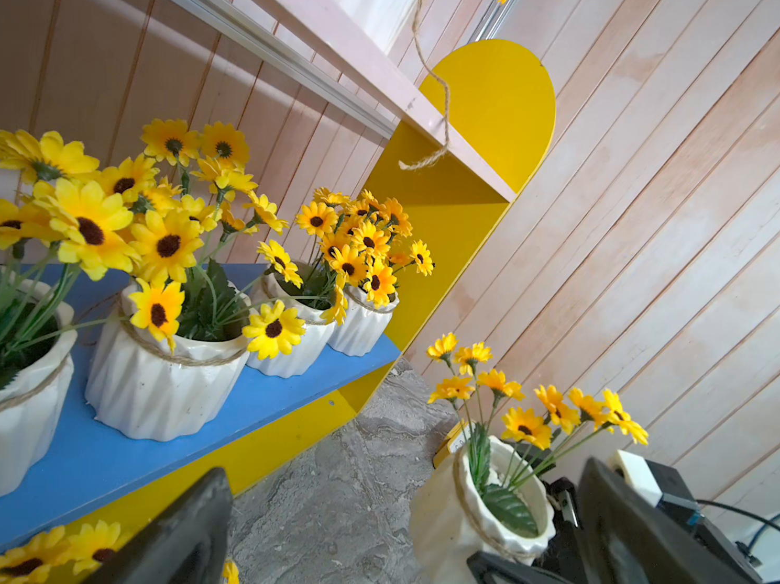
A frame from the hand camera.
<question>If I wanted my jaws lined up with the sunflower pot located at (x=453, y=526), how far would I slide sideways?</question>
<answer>Around 1.4 in to the right.</answer>
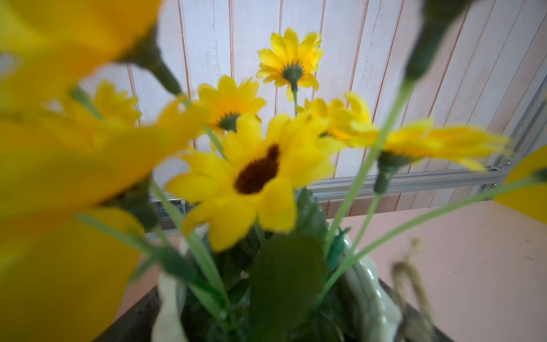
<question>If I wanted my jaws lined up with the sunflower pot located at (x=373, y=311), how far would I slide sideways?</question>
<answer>Around 1.5 in to the right.</answer>
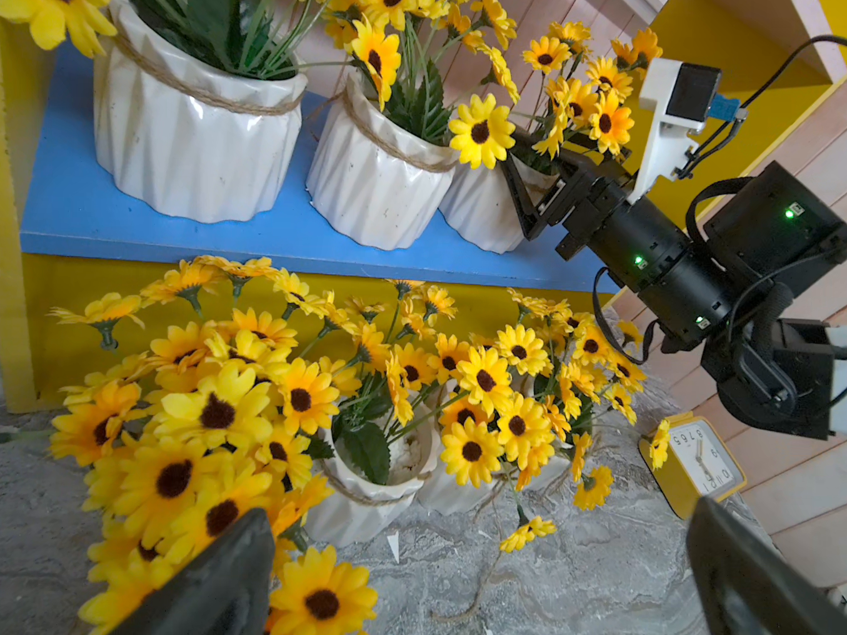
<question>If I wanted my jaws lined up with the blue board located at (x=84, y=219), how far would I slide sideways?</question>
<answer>Around 7.2 in to the left.</answer>
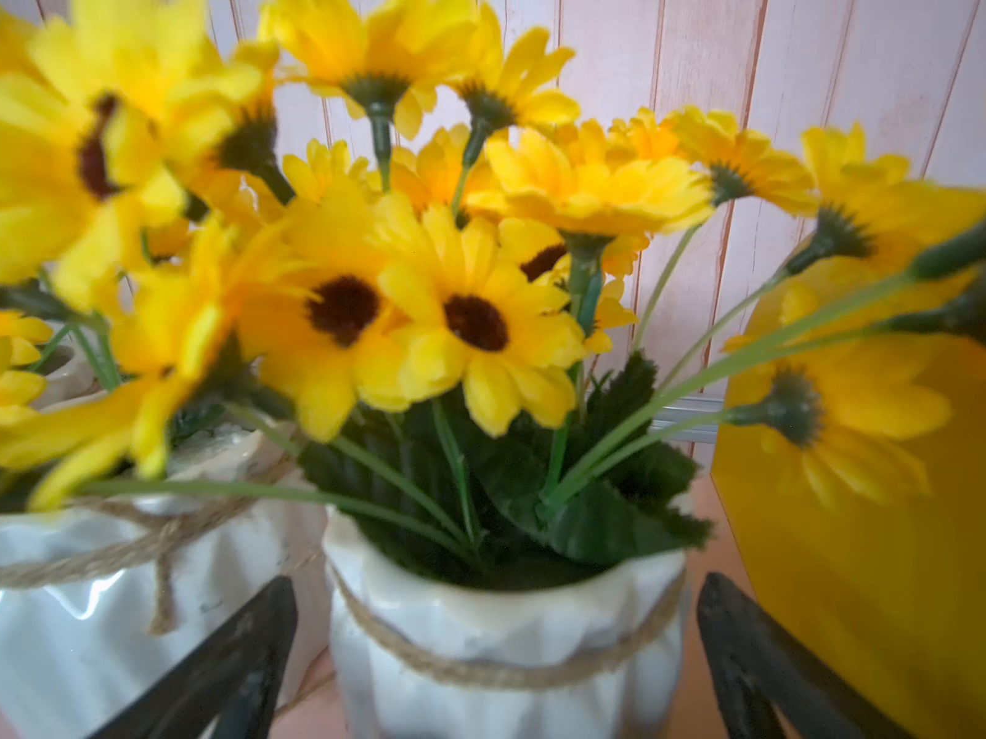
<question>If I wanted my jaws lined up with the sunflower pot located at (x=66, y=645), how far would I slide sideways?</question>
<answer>Around 3.8 in to the left.</answer>
